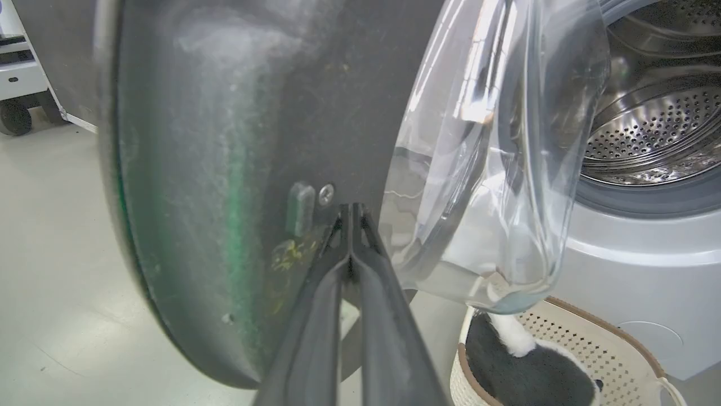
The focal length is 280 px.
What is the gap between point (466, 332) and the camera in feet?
1.57

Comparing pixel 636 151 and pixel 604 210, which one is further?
pixel 636 151

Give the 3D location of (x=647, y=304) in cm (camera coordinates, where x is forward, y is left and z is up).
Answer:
(45.7, -51.3, -18.9)

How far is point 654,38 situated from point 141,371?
4.030 ft

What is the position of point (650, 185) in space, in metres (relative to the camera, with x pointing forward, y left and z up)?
(0.399, -0.449, 0.019)

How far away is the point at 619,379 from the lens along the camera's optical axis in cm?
44.4

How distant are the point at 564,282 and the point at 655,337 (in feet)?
0.62

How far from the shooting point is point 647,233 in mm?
417

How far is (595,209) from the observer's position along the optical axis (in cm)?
44.7

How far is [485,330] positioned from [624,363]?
0.24 m

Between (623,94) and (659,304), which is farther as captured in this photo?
(623,94)

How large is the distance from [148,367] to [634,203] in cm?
89.1

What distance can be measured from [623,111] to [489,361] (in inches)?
25.92

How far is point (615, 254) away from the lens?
0.45 meters

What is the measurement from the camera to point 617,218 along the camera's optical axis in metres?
0.43

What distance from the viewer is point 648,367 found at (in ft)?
1.34

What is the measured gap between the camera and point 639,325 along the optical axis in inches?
19.03

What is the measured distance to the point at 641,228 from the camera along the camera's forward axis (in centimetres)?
42.0

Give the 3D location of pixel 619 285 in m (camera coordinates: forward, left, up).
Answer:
(0.469, -0.465, -0.156)

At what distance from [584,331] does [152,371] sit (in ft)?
2.61
